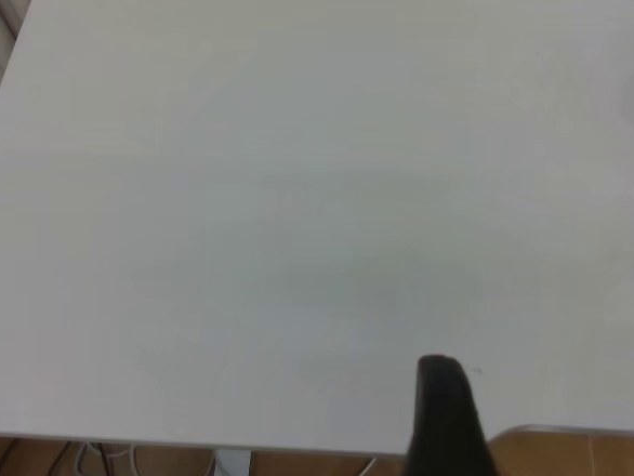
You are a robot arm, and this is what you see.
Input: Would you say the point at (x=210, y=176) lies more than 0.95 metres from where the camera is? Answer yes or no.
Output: no
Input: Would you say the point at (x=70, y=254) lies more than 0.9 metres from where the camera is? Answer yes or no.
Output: no
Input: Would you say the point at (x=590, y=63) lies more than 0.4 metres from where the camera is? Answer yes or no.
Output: yes
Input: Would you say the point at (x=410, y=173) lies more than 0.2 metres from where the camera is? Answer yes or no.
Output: yes
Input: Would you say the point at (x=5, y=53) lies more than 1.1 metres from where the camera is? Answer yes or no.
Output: no
